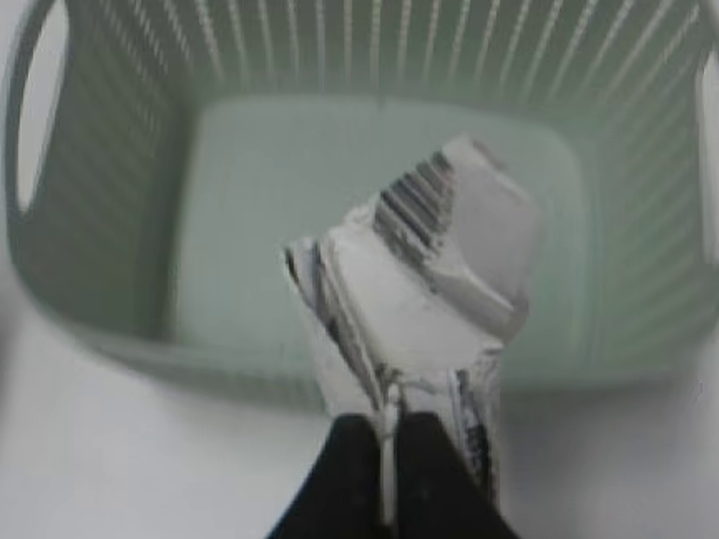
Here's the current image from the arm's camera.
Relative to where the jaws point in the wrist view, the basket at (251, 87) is 0.021 m up.
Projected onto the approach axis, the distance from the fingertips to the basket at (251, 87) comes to 0.235 m.
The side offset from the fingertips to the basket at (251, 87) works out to 0.050 m left.
